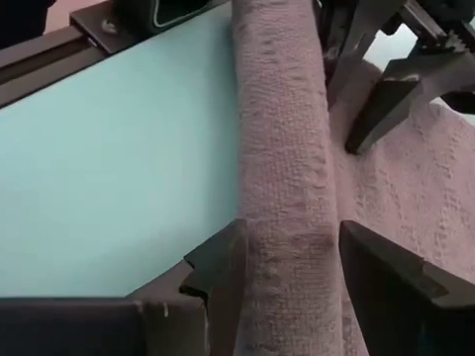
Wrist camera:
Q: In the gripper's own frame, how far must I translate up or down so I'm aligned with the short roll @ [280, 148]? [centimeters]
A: up 2.2
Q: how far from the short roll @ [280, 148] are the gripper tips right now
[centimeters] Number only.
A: 3.6
